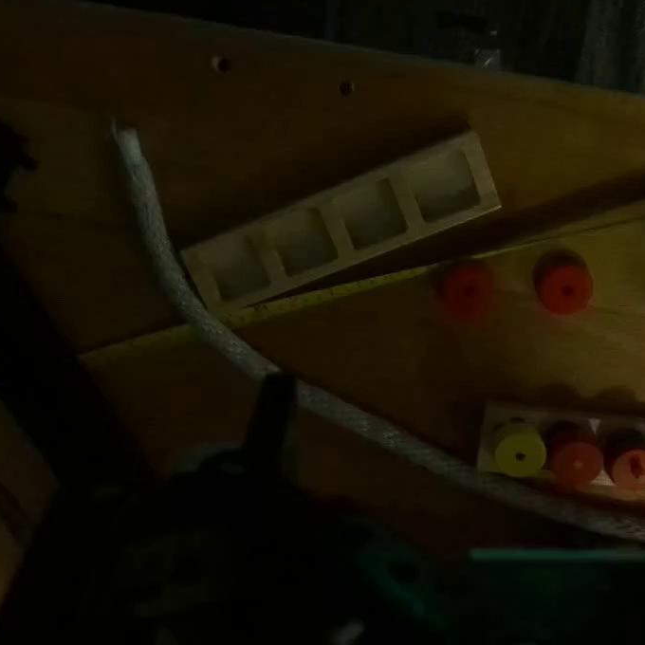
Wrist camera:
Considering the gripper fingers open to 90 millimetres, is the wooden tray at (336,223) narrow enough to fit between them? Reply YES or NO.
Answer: YES
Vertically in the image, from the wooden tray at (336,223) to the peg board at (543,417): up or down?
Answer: down
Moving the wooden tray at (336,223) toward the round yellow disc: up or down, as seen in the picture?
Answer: down
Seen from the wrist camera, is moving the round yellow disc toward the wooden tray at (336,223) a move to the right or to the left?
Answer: left
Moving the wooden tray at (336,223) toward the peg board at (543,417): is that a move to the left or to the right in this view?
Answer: right
